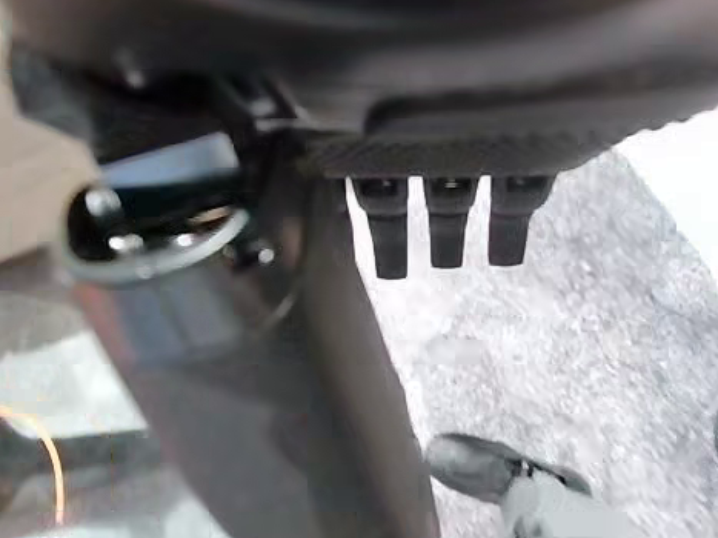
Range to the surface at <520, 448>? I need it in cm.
Close to 50.3 centimetres.

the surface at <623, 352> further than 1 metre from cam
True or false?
False.

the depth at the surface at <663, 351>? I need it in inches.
The depth is 19.6 inches.

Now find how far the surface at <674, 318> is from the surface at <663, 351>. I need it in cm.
My estimate is 4.2 centimetres.

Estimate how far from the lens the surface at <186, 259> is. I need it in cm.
It's about 5.3 centimetres away.

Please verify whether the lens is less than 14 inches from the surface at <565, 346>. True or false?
False.

